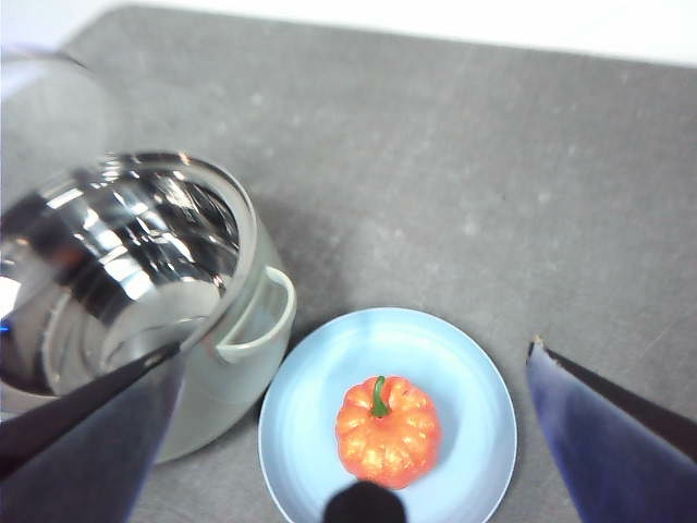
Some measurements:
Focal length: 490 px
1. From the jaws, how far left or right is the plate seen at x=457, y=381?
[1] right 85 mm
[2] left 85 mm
1
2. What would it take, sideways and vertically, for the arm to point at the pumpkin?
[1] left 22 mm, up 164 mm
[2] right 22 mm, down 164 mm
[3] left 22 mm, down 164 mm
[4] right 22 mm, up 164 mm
2
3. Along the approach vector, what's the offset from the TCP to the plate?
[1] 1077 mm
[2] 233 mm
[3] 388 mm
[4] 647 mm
2
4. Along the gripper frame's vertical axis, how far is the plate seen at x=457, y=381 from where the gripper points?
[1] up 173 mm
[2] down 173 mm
2
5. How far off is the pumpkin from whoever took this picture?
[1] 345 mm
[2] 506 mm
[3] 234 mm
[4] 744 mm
1
